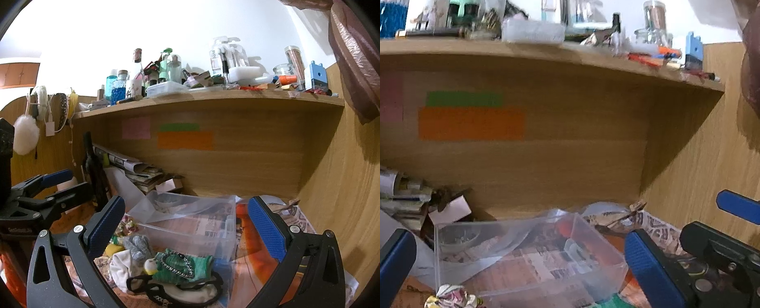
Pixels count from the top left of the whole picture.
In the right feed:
* **the surface at x=609, y=57 distance to camera:** 29 cm
* **depth to the surface at x=570, y=218:** 46 cm
* **farther target (the surface at x=560, y=234, the surface at x=425, y=204):** the surface at x=560, y=234
* **depth gap the surface at x=473, y=53 vs the surface at x=719, y=253:** 12 cm
* **depth reading for the surface at x=675, y=182:** 53 cm
